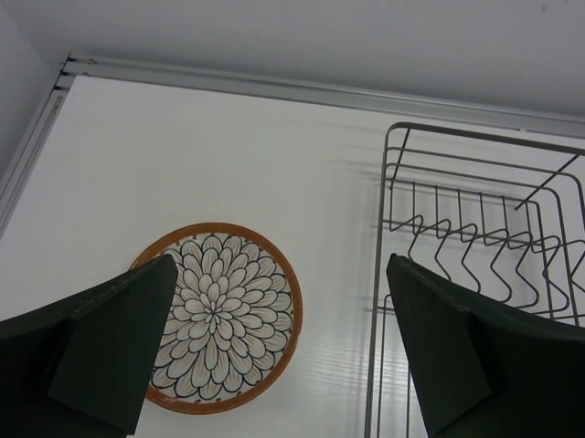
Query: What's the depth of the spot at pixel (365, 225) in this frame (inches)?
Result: approximately 18.5 inches
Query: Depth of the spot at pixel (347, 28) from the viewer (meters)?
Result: approximately 0.508 meters
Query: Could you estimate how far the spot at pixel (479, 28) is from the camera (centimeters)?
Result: approximately 48.6 centimeters
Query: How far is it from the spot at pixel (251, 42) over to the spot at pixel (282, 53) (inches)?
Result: approximately 2.0 inches
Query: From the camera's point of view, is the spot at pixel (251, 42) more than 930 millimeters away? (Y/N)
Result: N
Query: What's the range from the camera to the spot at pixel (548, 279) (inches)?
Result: approximately 17.6 inches
